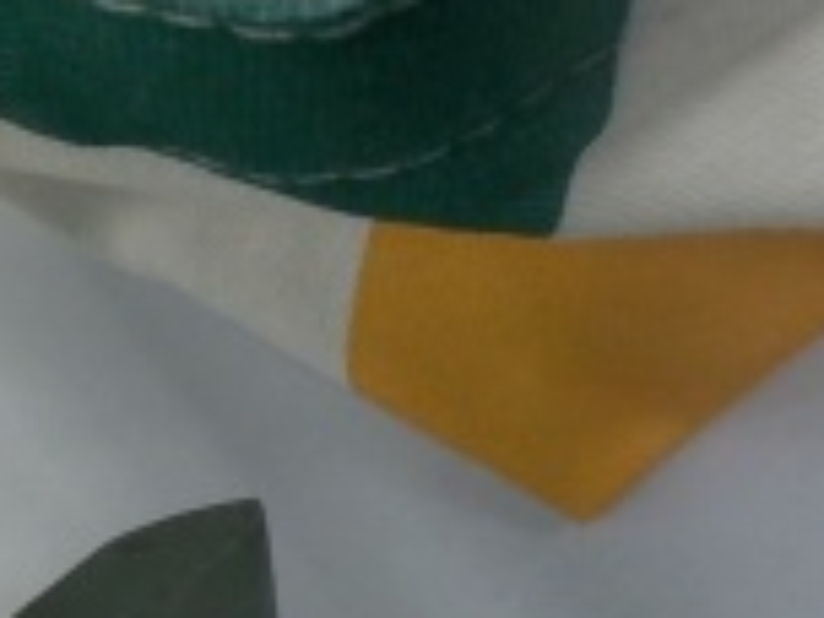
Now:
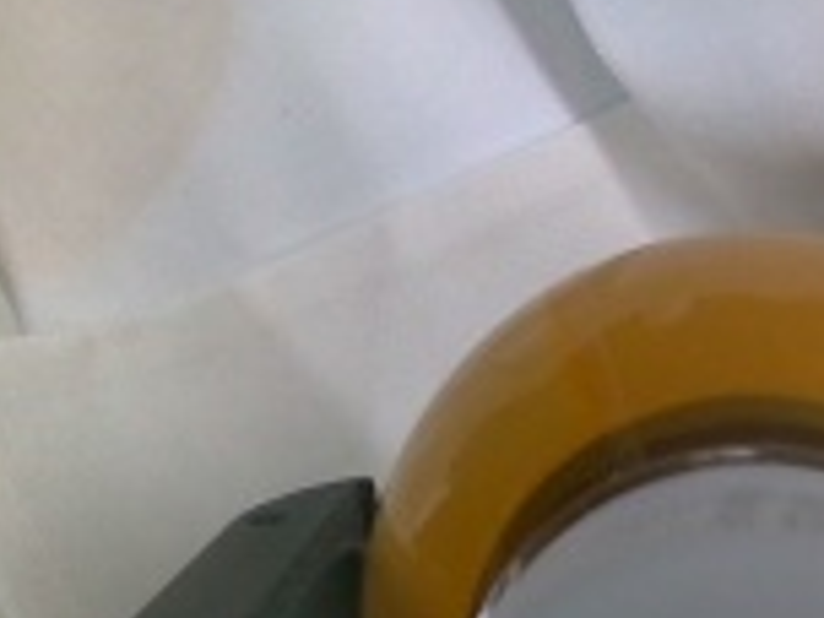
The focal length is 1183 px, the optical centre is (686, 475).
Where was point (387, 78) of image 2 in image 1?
out of view
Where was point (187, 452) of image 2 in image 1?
out of view
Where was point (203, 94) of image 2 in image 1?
out of view
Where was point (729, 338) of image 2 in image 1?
out of view
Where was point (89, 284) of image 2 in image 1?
out of view
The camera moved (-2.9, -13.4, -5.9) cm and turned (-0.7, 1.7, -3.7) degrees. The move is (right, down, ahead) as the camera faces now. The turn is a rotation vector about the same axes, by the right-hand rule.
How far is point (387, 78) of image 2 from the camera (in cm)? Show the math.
In image 1: out of view, so can't triangulate
Estimated depth ≈ 20.7 cm
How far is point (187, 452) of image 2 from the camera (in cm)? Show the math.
In image 1: out of view, so can't triangulate
Estimated depth ≈ 20.6 cm
